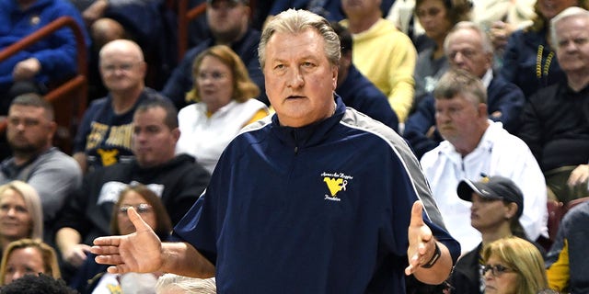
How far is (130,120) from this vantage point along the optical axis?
15.6 meters

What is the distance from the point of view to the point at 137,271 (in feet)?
23.2

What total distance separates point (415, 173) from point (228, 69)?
7914mm

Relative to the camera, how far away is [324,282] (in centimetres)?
679

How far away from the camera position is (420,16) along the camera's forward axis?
52.9 ft

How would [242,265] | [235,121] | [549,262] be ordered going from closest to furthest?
[242,265], [549,262], [235,121]

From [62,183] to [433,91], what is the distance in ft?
7.87

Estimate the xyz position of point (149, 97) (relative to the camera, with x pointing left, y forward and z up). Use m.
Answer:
(0.92, 15.15, 0.31)

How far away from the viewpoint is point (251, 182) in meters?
7.22

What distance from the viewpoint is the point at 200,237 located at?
7.57 meters

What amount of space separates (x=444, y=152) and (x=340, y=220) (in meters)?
6.09

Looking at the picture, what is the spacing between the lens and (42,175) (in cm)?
1490

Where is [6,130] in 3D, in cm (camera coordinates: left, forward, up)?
(199, 1641, 12)

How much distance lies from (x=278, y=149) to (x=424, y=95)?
26.6 ft

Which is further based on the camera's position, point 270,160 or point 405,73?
point 405,73

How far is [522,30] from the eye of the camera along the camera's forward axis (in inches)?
603

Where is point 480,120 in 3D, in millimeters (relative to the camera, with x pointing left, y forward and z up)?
(-1010, 12875, 142)

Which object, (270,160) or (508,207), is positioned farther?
(508,207)

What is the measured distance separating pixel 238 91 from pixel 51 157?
130cm

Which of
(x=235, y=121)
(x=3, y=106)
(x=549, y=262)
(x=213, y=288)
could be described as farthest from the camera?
(x=3, y=106)

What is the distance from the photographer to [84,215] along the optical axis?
47.8ft

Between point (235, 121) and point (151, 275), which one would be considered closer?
point (151, 275)

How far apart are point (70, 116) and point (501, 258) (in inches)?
320
